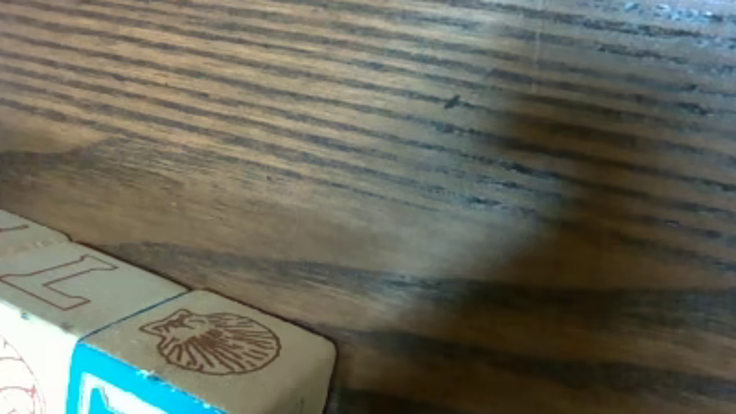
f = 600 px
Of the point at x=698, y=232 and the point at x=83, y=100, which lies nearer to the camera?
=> The point at x=698, y=232.
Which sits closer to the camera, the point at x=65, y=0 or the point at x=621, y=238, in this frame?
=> The point at x=621, y=238.
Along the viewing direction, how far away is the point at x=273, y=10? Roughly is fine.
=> 4 inches.
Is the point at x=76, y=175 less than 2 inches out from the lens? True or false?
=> False.
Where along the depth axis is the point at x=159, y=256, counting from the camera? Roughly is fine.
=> 4 inches.
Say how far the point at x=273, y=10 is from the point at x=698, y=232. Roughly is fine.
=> 3 inches.
